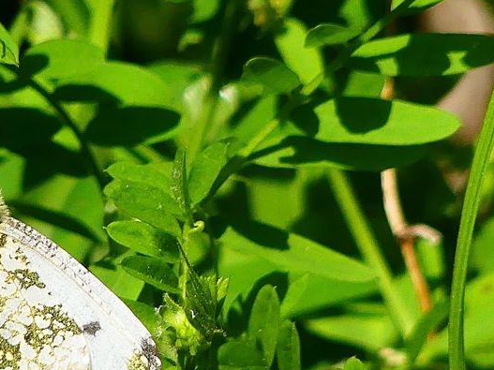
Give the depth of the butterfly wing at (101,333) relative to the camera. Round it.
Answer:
15 centimetres
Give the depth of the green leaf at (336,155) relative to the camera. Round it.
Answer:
16 centimetres
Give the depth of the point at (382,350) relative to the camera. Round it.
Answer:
18 centimetres
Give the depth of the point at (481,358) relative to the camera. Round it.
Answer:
17 centimetres
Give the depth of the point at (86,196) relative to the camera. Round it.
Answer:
17 centimetres
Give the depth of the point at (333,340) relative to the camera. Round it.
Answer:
18 centimetres
